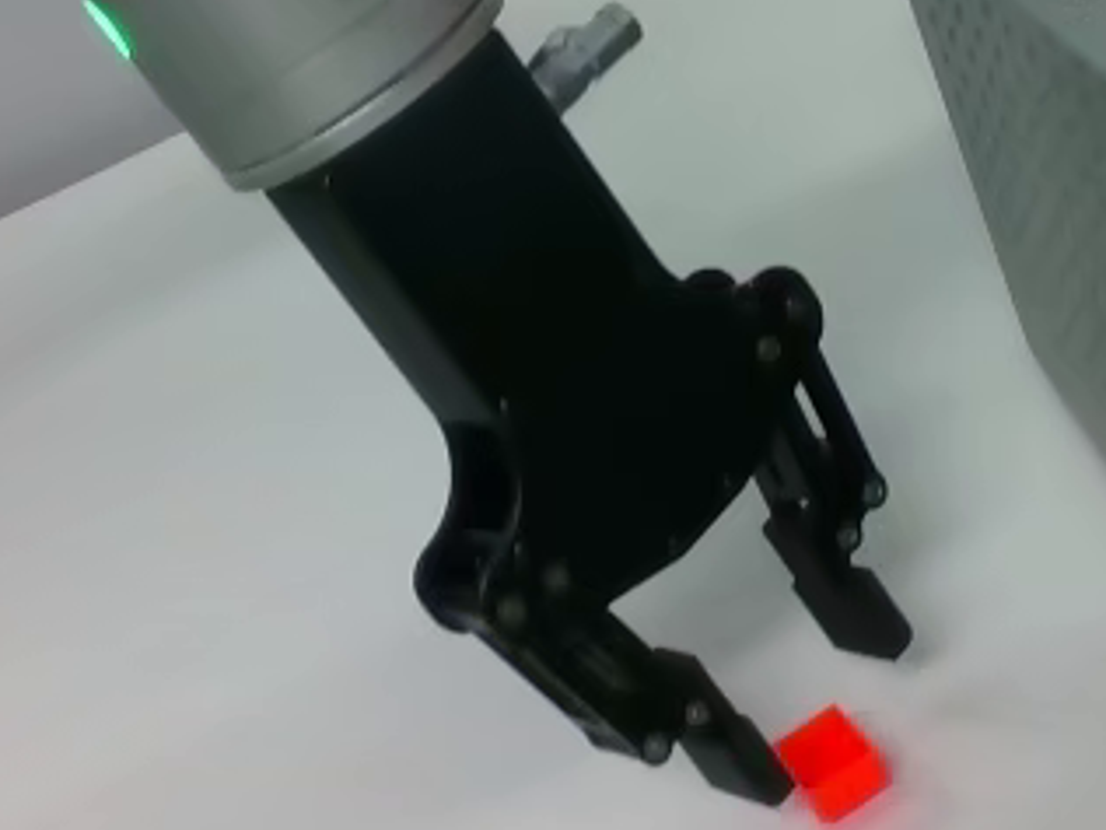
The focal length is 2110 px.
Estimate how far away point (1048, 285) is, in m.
0.414
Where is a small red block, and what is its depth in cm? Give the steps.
Location: (831, 765)
Endpoints: (806, 722), (864, 810)
Span in pixels = sqrt((864 - 806)^2 + (810 - 722)^2) = 105 px
Physical span: about 1.9 cm
Distance from the camera = focal length * physical span / span in pixels = 2110 * 1.9 / 105 = 38.2 cm
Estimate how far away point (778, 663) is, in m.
0.442
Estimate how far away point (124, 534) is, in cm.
56.3
